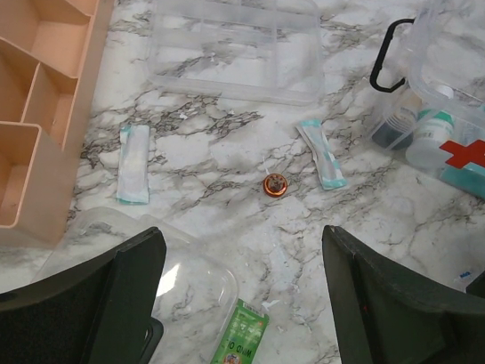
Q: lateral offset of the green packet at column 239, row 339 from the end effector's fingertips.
left 1.0 cm
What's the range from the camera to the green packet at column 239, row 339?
30.7 cm
